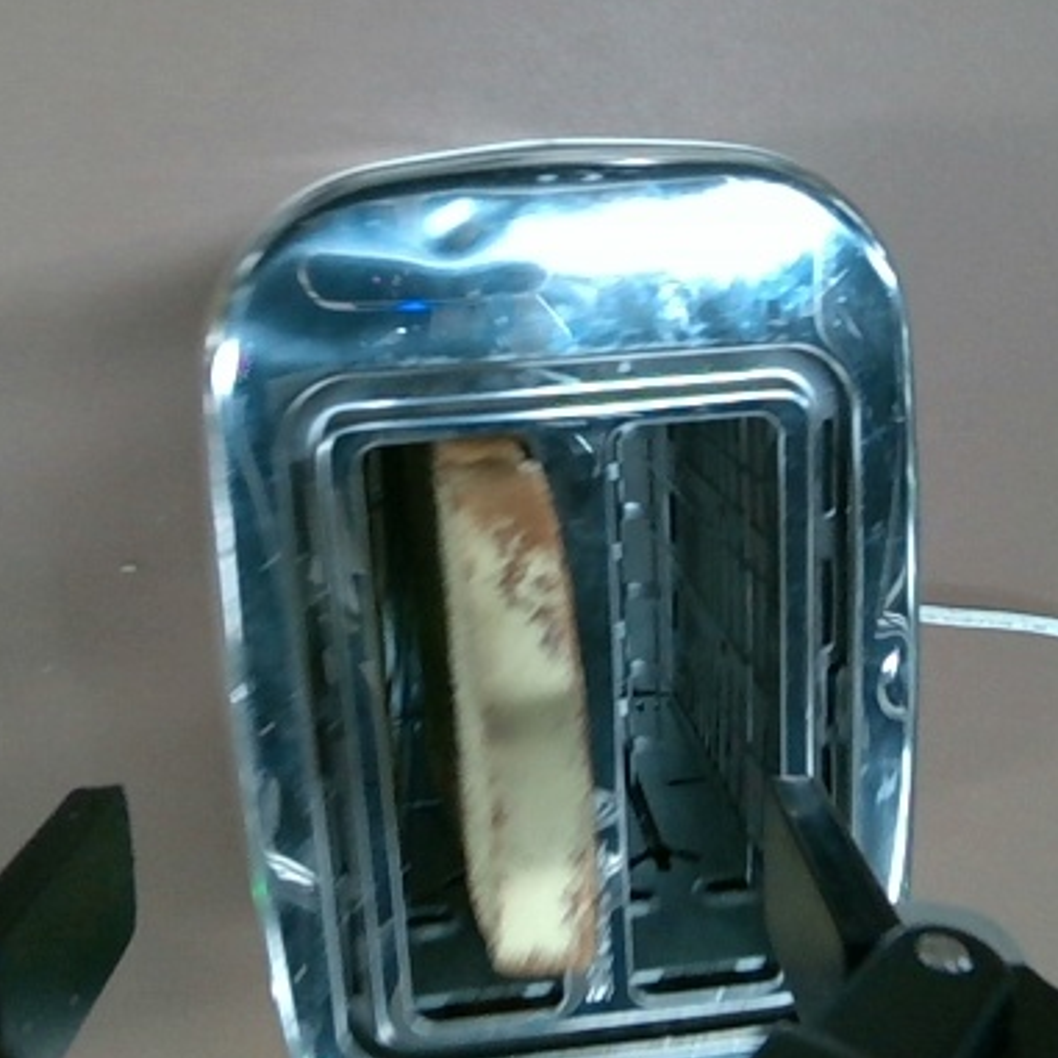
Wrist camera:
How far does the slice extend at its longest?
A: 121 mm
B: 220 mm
A
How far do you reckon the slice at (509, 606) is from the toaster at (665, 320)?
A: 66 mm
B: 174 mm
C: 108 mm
A
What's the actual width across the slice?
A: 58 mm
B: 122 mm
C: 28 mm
C
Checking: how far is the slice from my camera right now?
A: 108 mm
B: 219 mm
B
